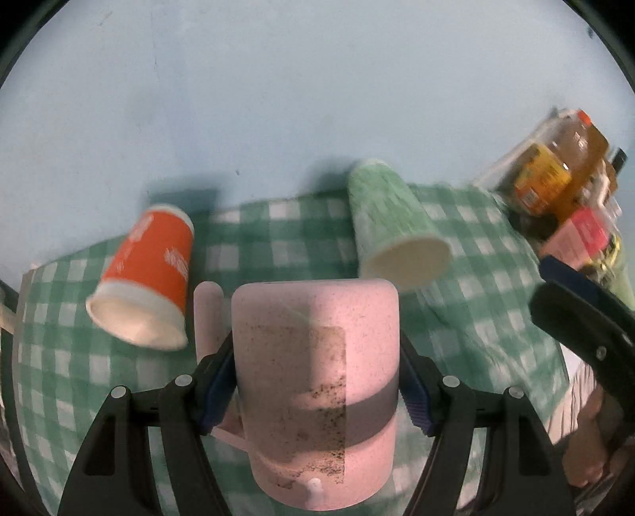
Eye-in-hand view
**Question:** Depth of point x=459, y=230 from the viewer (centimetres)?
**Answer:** Maybe 29.6 centimetres.

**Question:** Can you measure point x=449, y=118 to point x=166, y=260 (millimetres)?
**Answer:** Approximately 333 millimetres.

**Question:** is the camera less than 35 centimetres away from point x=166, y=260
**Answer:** yes

